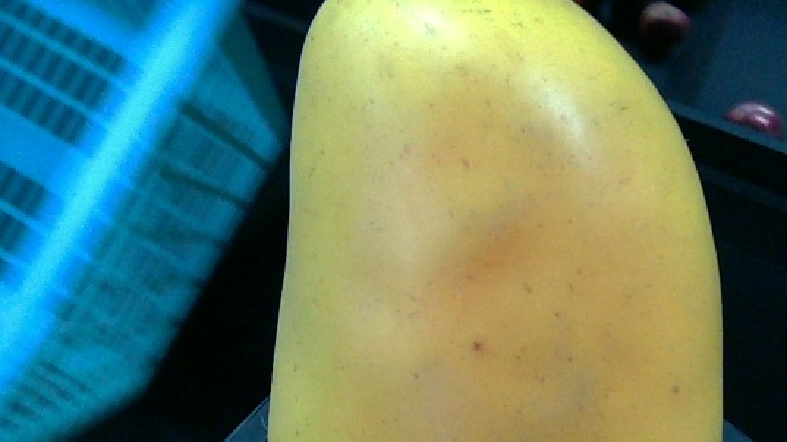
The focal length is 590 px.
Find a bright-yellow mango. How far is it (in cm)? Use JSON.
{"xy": [494, 312], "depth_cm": 6.2}
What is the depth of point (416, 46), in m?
0.065
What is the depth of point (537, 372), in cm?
6.2
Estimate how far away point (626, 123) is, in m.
0.067
